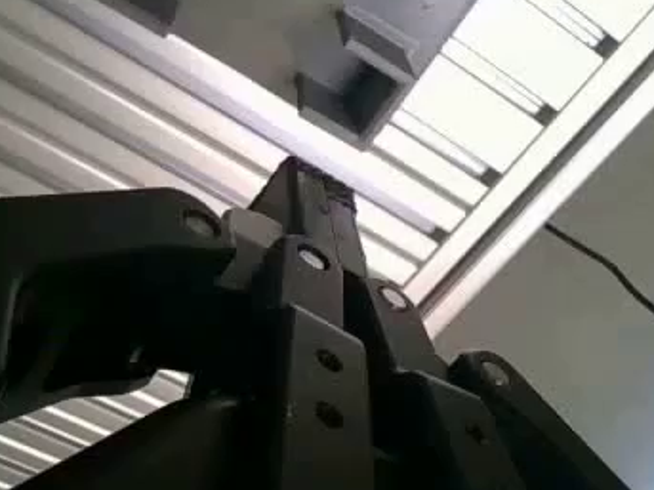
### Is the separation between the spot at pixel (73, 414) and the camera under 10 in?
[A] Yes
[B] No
B

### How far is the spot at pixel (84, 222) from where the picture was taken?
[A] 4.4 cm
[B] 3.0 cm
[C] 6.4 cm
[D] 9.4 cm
D

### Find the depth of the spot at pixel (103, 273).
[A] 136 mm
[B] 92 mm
B

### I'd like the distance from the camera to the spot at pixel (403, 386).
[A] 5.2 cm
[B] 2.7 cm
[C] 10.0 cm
C

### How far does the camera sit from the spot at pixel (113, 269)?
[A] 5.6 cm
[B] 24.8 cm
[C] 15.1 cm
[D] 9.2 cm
D

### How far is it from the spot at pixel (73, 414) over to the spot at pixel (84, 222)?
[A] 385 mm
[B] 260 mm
A

